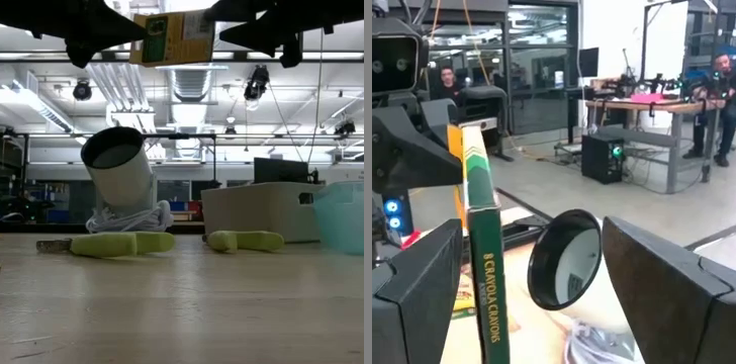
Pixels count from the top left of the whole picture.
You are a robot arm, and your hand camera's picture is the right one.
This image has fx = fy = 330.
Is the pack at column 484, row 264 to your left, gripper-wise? yes
